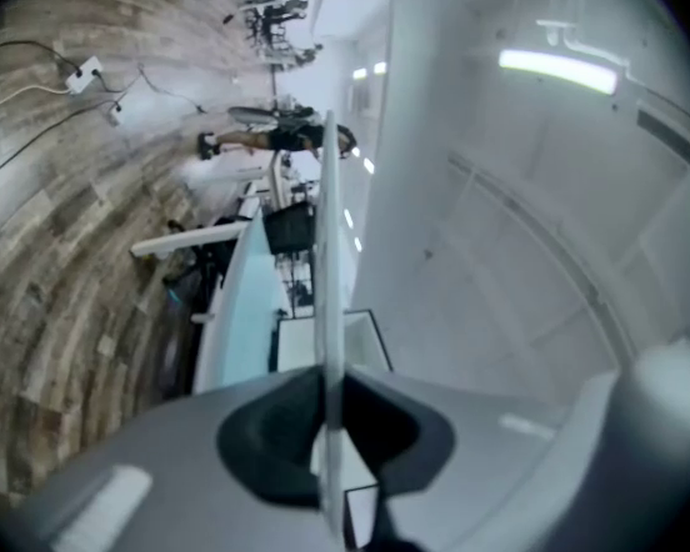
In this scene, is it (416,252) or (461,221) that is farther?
(416,252)

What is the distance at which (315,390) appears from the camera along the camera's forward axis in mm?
90

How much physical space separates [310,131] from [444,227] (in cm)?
235.6

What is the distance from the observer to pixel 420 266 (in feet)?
11.091

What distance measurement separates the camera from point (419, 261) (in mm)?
3422

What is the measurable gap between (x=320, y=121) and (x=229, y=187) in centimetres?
148.3

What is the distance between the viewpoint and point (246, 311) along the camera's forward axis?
0.552 meters

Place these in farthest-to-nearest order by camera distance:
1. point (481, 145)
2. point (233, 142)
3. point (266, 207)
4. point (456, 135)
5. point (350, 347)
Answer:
1. point (266, 207)
2. point (456, 135)
3. point (481, 145)
4. point (233, 142)
5. point (350, 347)

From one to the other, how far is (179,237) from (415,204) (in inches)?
122.39

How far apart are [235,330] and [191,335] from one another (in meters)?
1.442

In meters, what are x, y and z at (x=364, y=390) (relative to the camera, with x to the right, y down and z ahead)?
(0.010, 0.053, 0.080)

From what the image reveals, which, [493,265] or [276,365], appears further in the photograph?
[493,265]

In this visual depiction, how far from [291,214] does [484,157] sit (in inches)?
95.83

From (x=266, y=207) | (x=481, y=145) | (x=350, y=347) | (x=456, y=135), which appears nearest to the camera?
(x=350, y=347)

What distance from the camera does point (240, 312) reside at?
502mm

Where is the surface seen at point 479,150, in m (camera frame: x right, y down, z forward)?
(1.735, -1.572, 1.858)

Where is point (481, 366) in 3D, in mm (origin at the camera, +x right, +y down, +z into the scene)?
(1794, 1176, 2051)

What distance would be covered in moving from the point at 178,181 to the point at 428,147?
302.4 centimetres

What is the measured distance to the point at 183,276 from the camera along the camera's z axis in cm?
127.9

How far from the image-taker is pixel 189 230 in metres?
1.259

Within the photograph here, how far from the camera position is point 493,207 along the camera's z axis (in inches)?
74.51

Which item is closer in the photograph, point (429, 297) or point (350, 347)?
point (350, 347)

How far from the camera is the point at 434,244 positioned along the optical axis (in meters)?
3.006
